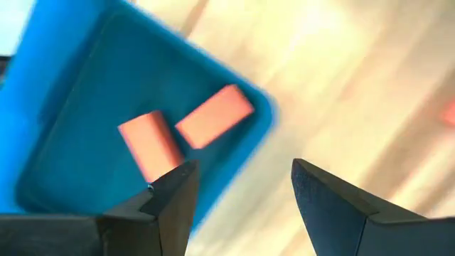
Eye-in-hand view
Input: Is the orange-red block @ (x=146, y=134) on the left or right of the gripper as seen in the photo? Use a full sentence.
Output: To reach the orange-red block @ (x=146, y=134), the hand has to go left.
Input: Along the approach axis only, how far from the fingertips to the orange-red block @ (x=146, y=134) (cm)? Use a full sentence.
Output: The fingertips would draw even with the orange-red block @ (x=146, y=134) after a forward move of 9.7cm.
